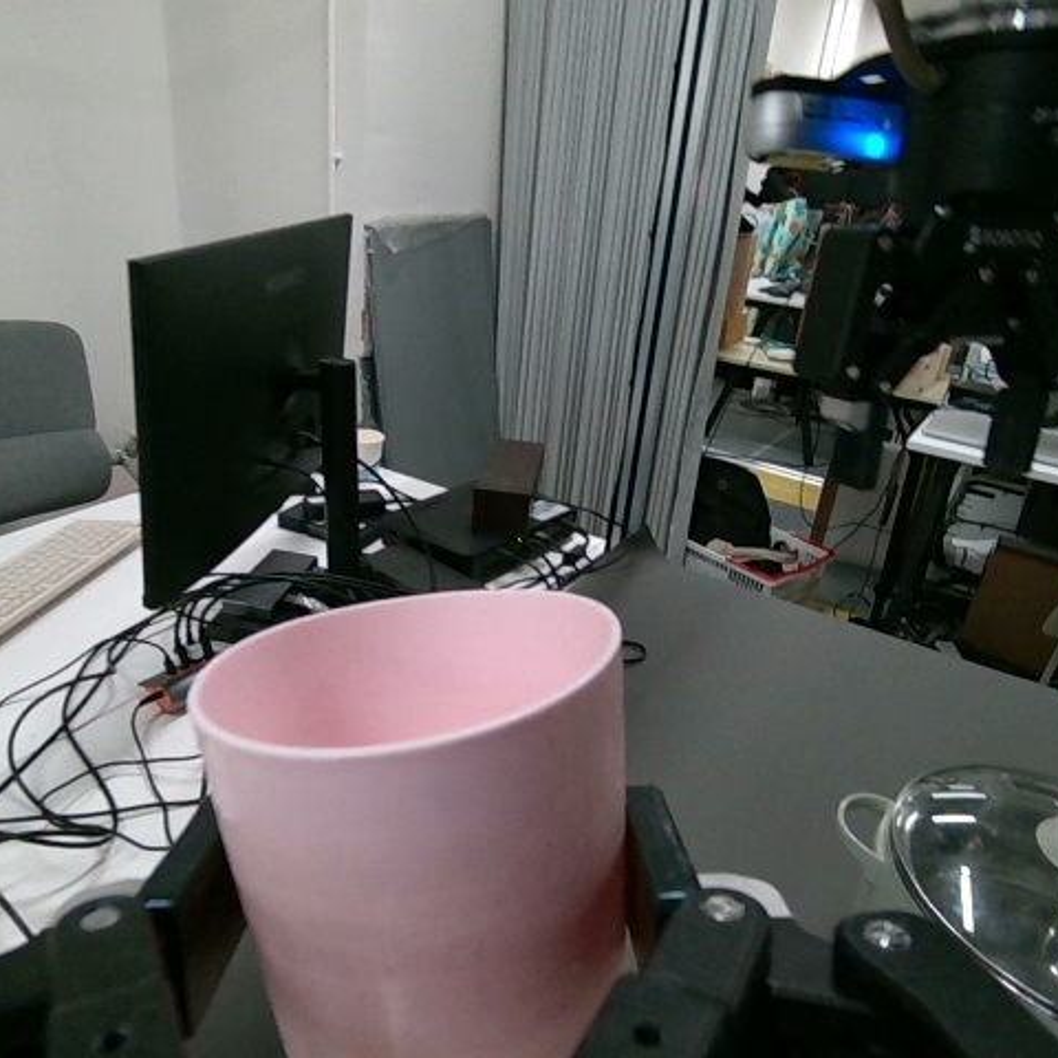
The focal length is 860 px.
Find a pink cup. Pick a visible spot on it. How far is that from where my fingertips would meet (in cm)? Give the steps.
Where the fingertips would meet: at (440, 861), depth: about 16.4 cm
Pink cup: at (415, 754), depth: about 10.6 cm
Forward = object depth - fingertip depth = 10.6 - 16.4 = -5.8 cm
Right of the fingertips: about 0.1 cm
Down from the fingertips: about -3.5 cm
Straight-line distance = sqrt(forward^2 + right^2 + down^2) = sqrt((-5.8)^2 + 0.1^2 + (-3.5)^2) = 6.8 cm
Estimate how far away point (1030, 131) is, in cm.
27.5
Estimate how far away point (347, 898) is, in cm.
11.2
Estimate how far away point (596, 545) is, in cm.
129.4
